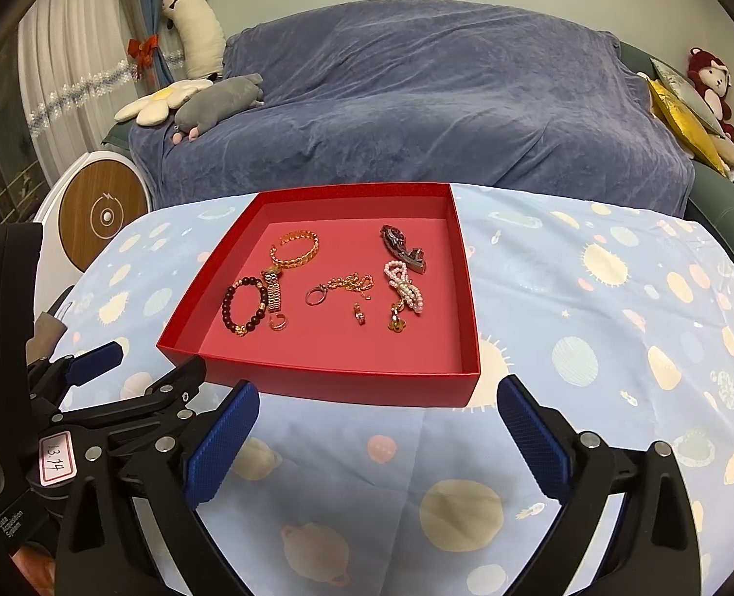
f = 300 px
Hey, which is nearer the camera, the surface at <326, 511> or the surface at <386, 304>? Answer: The surface at <326, 511>.
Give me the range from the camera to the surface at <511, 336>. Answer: 22.9 cm.
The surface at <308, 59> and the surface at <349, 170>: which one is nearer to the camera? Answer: The surface at <349, 170>.
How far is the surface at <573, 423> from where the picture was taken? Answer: 16.8 cm.
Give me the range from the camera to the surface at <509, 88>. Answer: 84.1 cm.
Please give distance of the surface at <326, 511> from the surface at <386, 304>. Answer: 18.0 cm.
